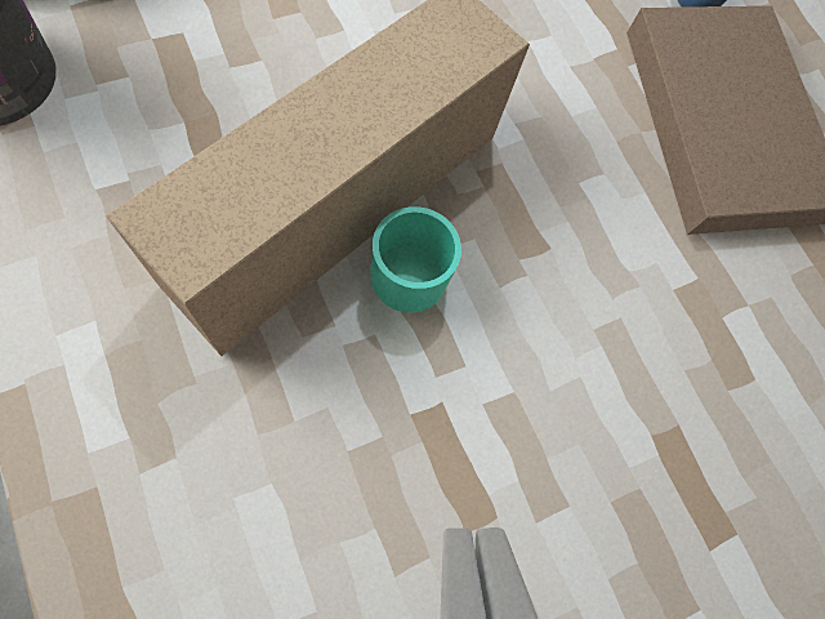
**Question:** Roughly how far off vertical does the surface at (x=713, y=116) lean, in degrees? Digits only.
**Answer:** 90

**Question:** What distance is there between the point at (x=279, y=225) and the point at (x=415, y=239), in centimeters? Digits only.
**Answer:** 11.7

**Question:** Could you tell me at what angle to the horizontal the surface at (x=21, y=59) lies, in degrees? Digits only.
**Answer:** 87

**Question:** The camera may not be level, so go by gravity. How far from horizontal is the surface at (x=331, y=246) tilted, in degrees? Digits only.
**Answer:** 90

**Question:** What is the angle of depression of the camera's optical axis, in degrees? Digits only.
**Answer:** 70

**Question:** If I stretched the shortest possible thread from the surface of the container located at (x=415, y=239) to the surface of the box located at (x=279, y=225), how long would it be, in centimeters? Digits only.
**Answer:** 1.1

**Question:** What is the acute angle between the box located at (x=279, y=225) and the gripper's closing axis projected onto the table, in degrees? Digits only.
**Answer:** 44

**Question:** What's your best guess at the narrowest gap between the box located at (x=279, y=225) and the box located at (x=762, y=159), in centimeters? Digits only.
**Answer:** 12.5

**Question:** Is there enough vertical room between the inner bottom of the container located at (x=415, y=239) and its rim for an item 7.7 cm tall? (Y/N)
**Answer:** N

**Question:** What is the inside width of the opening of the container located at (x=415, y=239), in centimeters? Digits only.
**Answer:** 4.4

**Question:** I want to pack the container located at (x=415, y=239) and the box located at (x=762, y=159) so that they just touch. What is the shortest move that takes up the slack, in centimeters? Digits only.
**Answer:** 17.3

